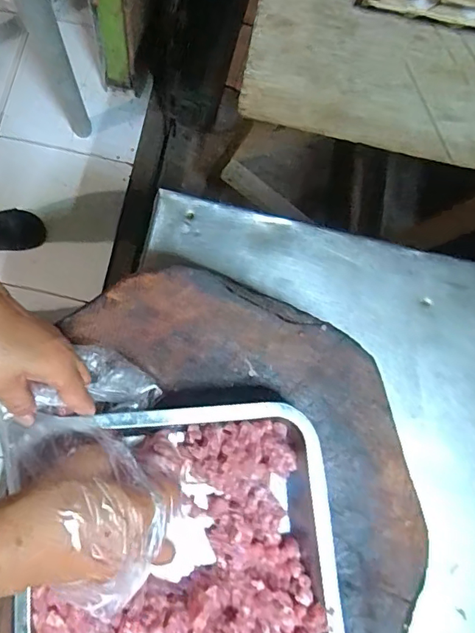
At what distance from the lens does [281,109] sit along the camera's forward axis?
0.453 m

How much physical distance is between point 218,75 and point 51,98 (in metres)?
0.465

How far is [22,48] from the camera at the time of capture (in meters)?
1.113

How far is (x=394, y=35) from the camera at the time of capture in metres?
0.477

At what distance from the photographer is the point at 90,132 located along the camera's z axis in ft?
3.842

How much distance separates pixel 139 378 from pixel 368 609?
0.926 feet

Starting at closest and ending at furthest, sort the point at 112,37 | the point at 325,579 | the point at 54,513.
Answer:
the point at 54,513 → the point at 325,579 → the point at 112,37

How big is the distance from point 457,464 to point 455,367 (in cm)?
10.5

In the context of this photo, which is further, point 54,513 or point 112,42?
point 112,42

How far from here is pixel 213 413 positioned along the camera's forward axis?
441 millimetres

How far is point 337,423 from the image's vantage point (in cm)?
49.9

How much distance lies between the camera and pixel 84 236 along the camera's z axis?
45.71 inches

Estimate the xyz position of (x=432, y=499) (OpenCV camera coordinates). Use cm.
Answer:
(19.6, 18.4, 63.0)

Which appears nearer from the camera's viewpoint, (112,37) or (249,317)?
(249,317)

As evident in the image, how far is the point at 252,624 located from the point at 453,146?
457 millimetres

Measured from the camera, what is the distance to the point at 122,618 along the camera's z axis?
1.452 feet

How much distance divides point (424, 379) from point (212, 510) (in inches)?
12.09

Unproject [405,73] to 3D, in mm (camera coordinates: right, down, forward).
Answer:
(160, -250, 478)

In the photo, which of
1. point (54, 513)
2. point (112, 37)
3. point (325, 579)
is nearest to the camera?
point (54, 513)

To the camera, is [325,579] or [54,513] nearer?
[54,513]

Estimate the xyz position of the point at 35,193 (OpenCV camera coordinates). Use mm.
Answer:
(-551, -337, 1152)

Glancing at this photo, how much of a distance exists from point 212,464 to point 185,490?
2.02 inches

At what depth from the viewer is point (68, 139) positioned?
1.164m
